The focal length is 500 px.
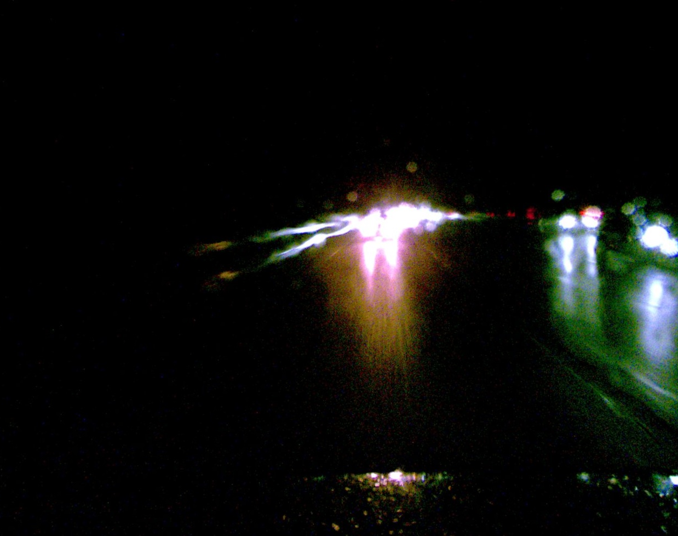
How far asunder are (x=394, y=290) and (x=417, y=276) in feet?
7.40

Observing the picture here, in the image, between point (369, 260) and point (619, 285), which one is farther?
point (369, 260)

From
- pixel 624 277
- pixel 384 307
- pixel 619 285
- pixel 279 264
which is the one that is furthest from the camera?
pixel 279 264

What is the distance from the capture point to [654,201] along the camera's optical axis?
2.29m

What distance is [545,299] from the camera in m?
8.94

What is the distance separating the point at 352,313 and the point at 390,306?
883 mm

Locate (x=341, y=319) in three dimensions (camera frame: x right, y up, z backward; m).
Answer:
(0.05, -0.80, -8.04)

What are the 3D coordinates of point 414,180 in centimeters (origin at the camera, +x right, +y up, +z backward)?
(51, 59, -329)

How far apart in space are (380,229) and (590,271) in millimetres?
17761

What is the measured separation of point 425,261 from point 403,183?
43.8ft

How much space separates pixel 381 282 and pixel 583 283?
4484 millimetres

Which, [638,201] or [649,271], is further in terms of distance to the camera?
[649,271]

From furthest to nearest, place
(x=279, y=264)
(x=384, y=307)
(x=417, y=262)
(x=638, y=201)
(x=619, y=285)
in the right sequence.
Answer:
(x=279, y=264), (x=417, y=262), (x=619, y=285), (x=384, y=307), (x=638, y=201)

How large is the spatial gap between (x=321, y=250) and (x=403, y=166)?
1948 centimetres

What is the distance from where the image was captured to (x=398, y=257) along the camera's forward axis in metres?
18.0

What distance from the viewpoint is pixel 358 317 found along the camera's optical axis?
26.7 ft

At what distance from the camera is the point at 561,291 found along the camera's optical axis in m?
9.57

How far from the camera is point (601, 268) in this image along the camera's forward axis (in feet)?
41.4

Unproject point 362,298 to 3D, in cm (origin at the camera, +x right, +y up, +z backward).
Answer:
(46, -60, -982)

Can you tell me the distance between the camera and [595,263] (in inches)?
533

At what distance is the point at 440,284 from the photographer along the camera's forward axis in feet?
37.4

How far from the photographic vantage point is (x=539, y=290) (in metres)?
9.83

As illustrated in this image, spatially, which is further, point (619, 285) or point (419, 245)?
point (419, 245)
